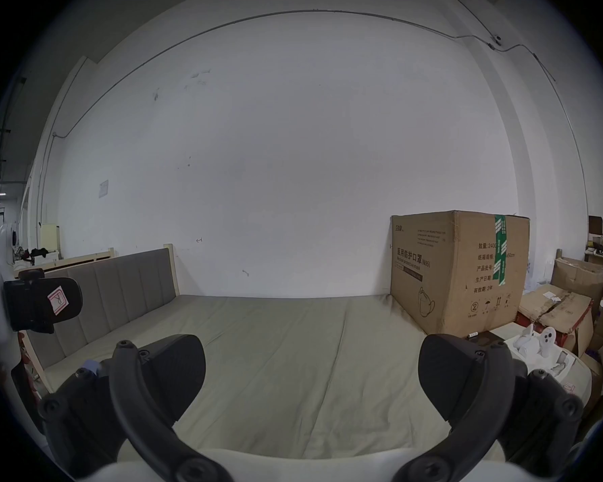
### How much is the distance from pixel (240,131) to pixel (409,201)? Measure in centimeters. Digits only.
120.7

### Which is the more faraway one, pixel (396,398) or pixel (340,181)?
pixel (340,181)

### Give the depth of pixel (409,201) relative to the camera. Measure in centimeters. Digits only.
107.5

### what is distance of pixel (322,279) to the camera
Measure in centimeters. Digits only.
116.0

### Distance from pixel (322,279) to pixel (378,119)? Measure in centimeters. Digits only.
112.1

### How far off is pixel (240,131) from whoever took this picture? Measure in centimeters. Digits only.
113.1

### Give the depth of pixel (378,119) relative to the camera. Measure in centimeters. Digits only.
104.7

